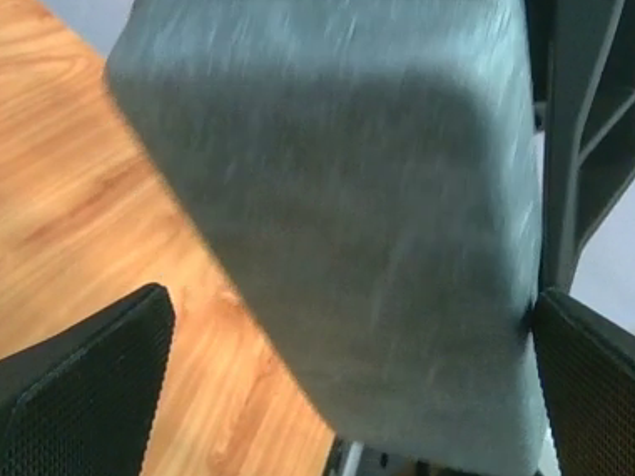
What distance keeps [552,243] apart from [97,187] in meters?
0.463

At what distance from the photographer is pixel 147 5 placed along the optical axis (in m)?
0.118

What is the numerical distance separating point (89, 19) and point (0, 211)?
314 millimetres

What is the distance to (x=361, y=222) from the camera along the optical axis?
12.3 cm

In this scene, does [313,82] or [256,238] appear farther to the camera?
[256,238]

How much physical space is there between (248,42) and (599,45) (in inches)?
3.88

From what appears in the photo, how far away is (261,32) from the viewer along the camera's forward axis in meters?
0.106

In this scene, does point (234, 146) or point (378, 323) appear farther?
point (378, 323)

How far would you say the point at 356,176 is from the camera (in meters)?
0.114

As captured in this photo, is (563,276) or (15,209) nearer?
(563,276)

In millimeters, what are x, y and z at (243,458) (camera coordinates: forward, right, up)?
(482, -48, -145)

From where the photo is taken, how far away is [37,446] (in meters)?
0.091

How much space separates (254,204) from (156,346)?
3.6 cm

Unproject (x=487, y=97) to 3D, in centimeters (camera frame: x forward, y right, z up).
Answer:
(9.6, 2.3, 1.9)

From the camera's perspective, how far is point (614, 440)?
0.102 m

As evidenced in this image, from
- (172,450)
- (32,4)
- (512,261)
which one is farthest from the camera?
(32,4)

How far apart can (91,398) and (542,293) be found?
3.54 inches

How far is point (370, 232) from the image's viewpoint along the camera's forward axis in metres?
0.125

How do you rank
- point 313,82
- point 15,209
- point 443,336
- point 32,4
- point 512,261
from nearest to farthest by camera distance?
point 313,82, point 512,261, point 443,336, point 15,209, point 32,4

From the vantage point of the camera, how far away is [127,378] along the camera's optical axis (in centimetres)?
12.4

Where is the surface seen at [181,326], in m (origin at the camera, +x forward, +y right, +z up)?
(0.526, -0.097, -0.063)

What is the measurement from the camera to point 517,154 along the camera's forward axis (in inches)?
4.40

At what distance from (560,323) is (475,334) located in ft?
0.064
